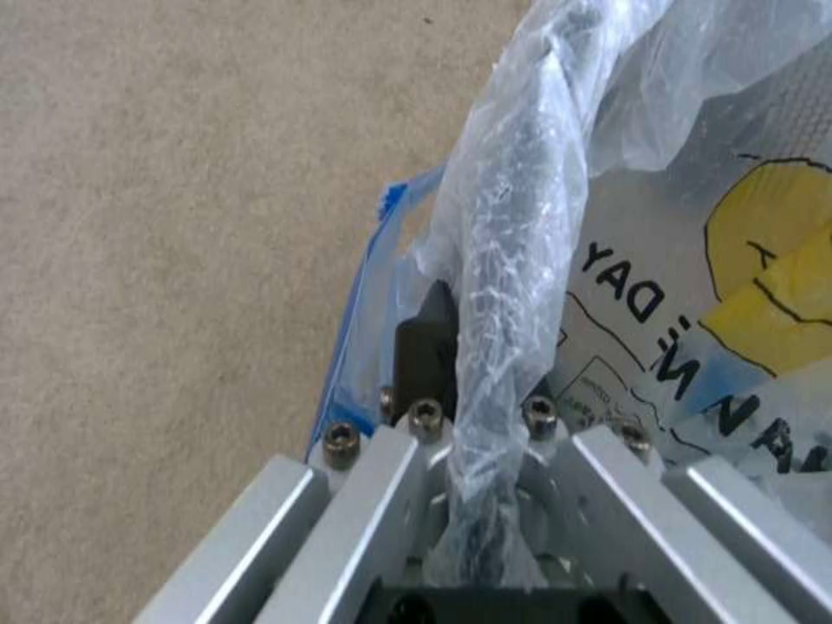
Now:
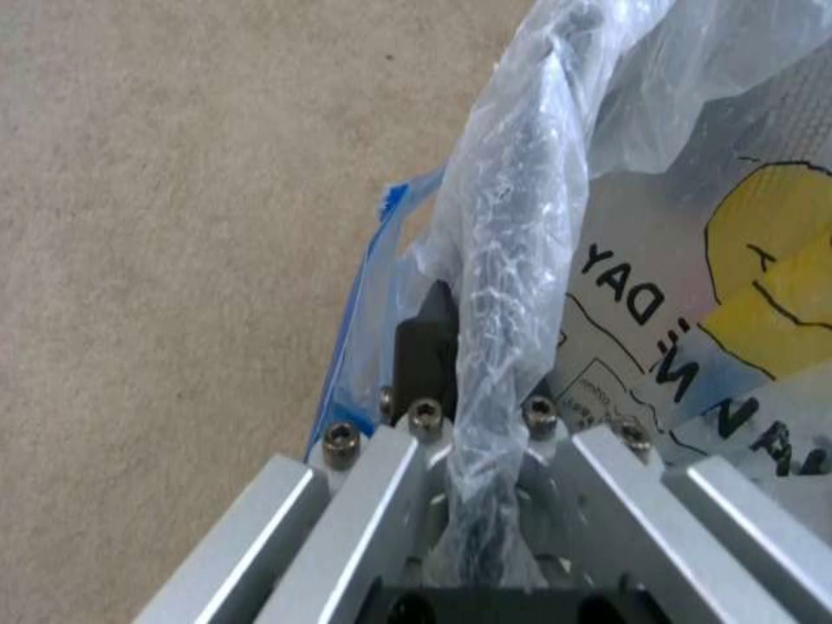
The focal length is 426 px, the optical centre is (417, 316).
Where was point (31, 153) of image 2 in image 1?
[71, 131]
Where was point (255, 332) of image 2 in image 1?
[295, 313]
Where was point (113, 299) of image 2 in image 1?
[153, 279]
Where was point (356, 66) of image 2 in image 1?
[393, 31]
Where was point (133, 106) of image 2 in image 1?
[168, 79]
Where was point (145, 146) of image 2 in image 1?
[181, 121]
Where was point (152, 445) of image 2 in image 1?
[196, 428]
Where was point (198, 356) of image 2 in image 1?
[238, 338]
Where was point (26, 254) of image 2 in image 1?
[69, 234]
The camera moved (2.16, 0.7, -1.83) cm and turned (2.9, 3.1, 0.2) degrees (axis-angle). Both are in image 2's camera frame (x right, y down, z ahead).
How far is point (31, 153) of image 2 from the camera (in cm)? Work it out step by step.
Same point in image 1: (71, 131)
Lens distortion: small, but non-square pixels can throw off triangulation
Depth: about 42.1 cm
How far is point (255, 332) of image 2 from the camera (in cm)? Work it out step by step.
Same point in image 1: (295, 313)
Lens distortion: small
With the camera's turn undone = (295, 313) rotated by (-2.9, -3.1, -0.2) degrees = (270, 335)
Shift in x = 270 - 255 = 15 px
Pixels from centre = 270 - 417 = -147 px
Depth = (focal length * move right - pixels from centre * move ahead) / shift = (426 * 2.16 - (-147) * (-1.83)) / 15 = (920.16 - 269.01) / 15 = 651.15 / 15 = 43.4 cm
